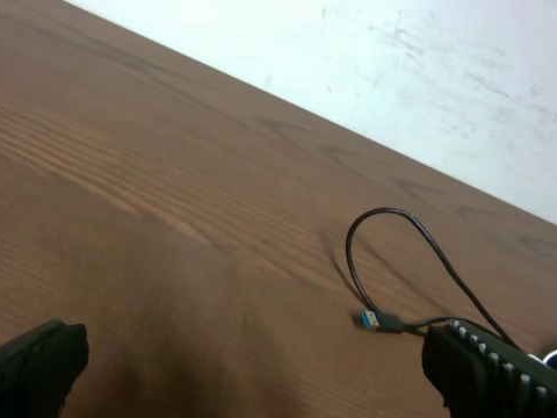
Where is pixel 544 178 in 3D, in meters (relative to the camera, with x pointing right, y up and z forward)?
(0.408, 0.047, 0.596)

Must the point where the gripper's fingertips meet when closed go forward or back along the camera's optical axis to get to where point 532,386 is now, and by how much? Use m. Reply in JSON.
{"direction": "back", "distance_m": 0.029}

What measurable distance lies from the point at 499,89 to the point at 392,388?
0.45m

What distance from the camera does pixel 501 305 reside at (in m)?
0.40

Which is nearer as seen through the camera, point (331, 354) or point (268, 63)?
point (331, 354)

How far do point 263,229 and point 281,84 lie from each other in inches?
11.94

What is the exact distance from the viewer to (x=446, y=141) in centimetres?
58.2

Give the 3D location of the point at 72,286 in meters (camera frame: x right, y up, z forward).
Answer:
(-0.130, -0.049, 0.229)

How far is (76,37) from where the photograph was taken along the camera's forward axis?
46.8 centimetres

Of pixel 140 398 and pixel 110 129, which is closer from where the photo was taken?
pixel 140 398

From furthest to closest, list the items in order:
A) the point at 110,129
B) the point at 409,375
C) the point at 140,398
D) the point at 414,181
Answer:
the point at 414,181
the point at 110,129
the point at 409,375
the point at 140,398

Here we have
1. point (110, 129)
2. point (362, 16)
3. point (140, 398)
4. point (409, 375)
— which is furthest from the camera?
point (362, 16)

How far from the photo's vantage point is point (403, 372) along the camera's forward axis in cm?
28.6

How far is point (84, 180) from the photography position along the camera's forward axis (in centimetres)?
29.7

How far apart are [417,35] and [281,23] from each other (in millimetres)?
181

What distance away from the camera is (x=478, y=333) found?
0.273 ft

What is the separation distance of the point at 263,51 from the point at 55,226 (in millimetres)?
397

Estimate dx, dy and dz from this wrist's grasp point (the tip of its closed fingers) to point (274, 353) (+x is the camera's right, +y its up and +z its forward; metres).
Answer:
(0.003, -0.063, 0.158)

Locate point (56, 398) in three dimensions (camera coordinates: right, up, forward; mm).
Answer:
(-50, -43, 81)

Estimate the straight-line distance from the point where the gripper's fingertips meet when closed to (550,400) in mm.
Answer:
60

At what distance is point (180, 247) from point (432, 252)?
28.3 cm

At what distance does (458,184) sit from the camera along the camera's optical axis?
0.60 metres

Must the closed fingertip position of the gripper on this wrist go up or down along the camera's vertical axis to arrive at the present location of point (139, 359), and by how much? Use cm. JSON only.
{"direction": "down", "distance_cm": 5.3}

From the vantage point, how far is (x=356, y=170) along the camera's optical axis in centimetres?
50.1

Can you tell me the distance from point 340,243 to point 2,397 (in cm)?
32.9

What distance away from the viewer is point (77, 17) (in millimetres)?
512

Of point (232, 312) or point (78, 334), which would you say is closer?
point (78, 334)
